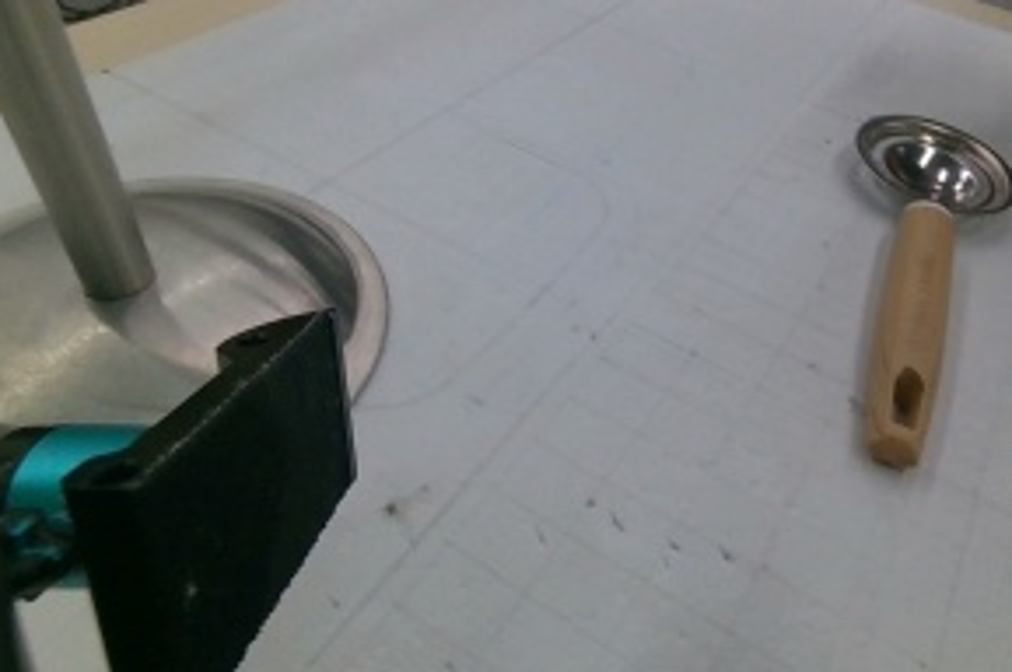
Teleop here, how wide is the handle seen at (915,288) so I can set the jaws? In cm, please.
2.2
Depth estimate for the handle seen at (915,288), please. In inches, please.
10.5
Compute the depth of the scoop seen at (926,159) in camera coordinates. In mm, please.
346
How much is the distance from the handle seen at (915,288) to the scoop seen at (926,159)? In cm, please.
10.8
